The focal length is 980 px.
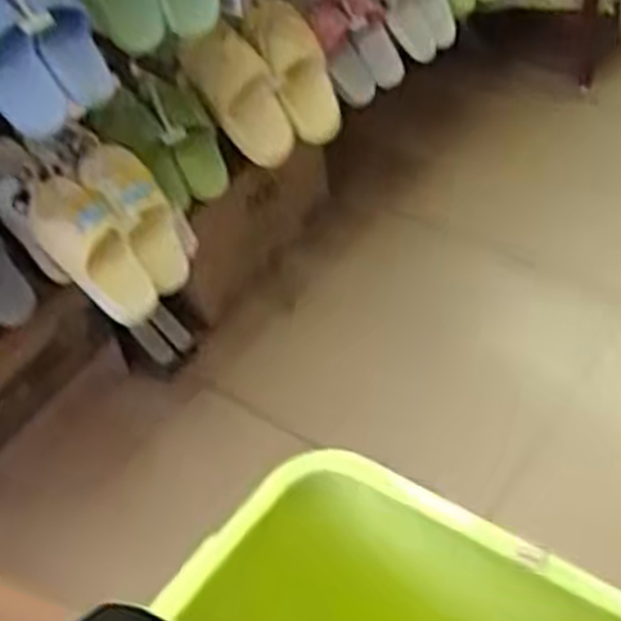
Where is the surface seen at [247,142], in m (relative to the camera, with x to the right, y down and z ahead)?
(-0.103, -0.277, 1.608)

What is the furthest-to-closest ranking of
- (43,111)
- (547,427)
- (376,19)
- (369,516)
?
(547,427) > (376,19) > (43,111) > (369,516)

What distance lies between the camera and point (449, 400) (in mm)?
2144

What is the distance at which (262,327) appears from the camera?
76.84 inches

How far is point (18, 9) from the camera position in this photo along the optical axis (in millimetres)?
1207

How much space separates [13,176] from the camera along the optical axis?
1.44 metres

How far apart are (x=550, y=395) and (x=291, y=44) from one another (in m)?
0.99

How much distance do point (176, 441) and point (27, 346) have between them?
320 millimetres

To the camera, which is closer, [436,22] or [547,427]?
[436,22]

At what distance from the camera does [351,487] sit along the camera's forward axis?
82.0 centimetres

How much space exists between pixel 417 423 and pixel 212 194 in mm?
780

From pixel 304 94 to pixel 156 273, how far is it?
15.24 inches

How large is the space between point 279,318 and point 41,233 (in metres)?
0.63

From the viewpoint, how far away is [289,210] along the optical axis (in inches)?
76.14

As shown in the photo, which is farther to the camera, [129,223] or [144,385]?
[144,385]

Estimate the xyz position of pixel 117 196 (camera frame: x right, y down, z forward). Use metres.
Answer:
(-0.276, -0.165, 1.430)

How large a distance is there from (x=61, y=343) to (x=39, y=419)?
13.9 cm

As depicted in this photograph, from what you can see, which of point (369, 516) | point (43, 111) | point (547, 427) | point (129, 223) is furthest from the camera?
point (547, 427)

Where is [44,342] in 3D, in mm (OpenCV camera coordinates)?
(-456, 53, 1741)

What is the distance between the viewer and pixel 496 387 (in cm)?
214.3

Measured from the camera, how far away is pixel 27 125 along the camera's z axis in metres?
1.22

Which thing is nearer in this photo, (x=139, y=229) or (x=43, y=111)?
(x=43, y=111)

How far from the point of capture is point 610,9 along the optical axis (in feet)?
7.67
